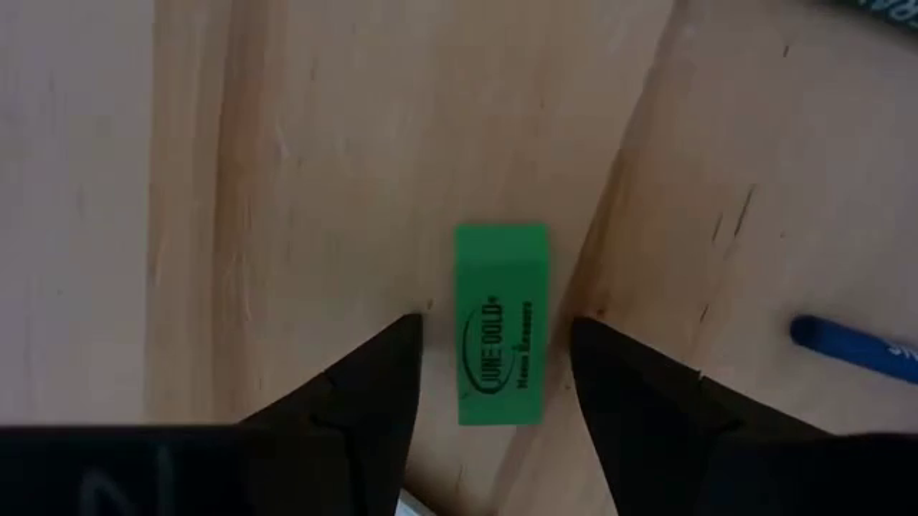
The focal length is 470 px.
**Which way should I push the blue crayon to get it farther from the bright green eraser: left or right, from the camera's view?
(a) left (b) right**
b

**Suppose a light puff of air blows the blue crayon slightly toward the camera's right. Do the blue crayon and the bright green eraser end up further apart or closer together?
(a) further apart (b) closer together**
a

